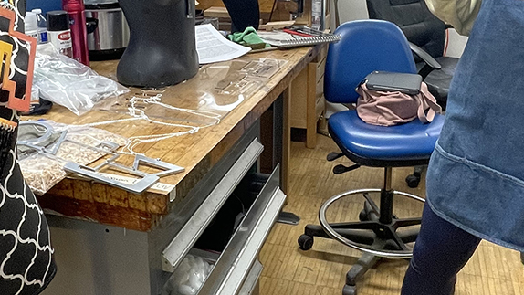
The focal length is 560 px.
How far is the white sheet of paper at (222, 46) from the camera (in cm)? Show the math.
Endpoints: (196, 48), (250, 49)
True span: about 14.5 cm
Span in pixels = sqrt((250 - 196)^2 + (49 - 48)^2) = 54 px
Distance from the camera = focal length * true span / span in pixels = 560 * 14.5 / 54 = 150.4 cm
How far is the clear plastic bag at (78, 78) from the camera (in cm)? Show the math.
Endpoints: (38, 45), (120, 94)
True span: about 20.4 cm
Span in pixels = sqrt((120 - 38)^2 + (94 - 45)^2) = 96 px
Distance from the camera = focal length * true span / span in pixels = 560 * 20.4 / 96 = 119.0 cm
